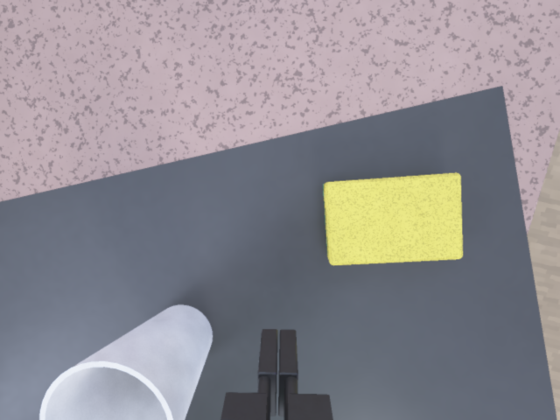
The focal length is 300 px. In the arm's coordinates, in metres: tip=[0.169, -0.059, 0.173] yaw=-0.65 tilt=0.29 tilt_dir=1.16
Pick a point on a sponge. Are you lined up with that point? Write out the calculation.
Sponge: at (394, 220)
Spot straight below the gripper: (289, 277)
Gap right in the image ~ 0.077 m
Gap up in the image ~ 0.055 m
Image right, in the arm's axes = (cos(yaw), sin(yaw)) = (cos(-0.65), sin(-0.65)) = (0.796, -0.605)
Image up, in the arm's axes = (-sin(yaw), cos(yaw)) = (0.605, 0.796)
Move = gap right * image right + gap up * image up = 0.077 * (0.796, -0.605) + 0.055 * (0.605, 0.796) = (0.095, -0.003) m
New position = tip + move = (0.169, -0.059) + (0.095, -0.003) = (0.264, -0.062) m
Distance to move = sqrt(0.095**2 + (-0.003)**2) = 0.095 m
Lined up (within 0.02 m)? 0.095 >= 0.02, so no
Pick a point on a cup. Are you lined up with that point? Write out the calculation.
Cup: at (144, 355)
Spot straight below the gripper: (289, 277)
Gap right in the image ~ -0.080 m
Gap up in the image ~ -0.022 m
Image right, in the arm's axes = (cos(yaw), sin(yaw)) = (cos(-0.65), sin(-0.65)) = (0.796, -0.605)
Image up, in the arm's axes = (-sin(yaw), cos(yaw)) = (0.605, 0.796)
Move = gap right * image right + gap up * image up = -0.080 * (0.796, -0.605) + (-0.022) * (0.605, 0.796) = (-0.077, 0.031) m
New position = tip + move = (0.169, -0.059) + (-0.077, 0.031) = (0.092, -0.028) m
Distance to move = sqrt((-0.077)**2 + 0.031**2) = 0.083 m
Lined up (within 0.02 m)? 0.083 >= 0.02, so no
